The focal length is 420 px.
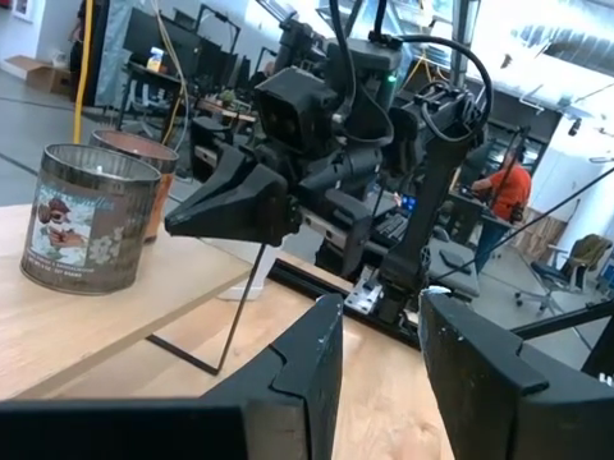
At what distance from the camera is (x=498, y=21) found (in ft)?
14.348

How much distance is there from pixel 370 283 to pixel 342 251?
0.634 meters

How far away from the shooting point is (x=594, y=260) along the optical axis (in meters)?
4.520

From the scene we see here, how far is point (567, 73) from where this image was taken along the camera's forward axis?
488.7 cm

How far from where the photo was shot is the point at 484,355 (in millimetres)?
67

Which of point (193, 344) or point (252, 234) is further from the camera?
point (193, 344)

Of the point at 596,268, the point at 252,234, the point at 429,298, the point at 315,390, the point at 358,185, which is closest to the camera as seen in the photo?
the point at 315,390

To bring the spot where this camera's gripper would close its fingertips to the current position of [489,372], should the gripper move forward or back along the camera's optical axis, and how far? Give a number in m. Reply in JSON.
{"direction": "back", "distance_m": 0.044}

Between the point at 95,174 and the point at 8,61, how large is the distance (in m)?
6.227

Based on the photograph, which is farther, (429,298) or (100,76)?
(100,76)

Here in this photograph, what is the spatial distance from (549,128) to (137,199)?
5984 millimetres

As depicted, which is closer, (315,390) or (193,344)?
(315,390)

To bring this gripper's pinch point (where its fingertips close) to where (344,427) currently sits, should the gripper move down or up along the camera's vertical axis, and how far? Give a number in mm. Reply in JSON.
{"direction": "down", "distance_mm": 213}

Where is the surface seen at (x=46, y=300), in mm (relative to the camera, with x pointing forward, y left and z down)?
(283, 170, 47)

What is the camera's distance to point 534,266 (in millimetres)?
4999

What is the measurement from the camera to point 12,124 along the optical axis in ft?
12.714

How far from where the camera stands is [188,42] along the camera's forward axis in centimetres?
436.1

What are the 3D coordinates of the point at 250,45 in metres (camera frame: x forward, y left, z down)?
(5.115, 0.684, -2.249)

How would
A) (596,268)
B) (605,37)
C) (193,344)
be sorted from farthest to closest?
(596,268)
(605,37)
(193,344)

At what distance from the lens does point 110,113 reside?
14.870 feet

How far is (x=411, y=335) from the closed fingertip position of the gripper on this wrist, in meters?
0.689

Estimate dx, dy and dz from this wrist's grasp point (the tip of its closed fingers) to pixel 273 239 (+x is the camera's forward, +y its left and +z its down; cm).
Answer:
(20.9, 4.4, -1.3)

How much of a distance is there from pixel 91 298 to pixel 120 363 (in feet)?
0.640

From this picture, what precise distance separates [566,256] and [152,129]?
4966mm

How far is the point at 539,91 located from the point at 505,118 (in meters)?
0.496

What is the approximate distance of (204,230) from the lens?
0.287 meters

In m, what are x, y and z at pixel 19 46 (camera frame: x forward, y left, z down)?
(5.100, 3.344, -2.146)
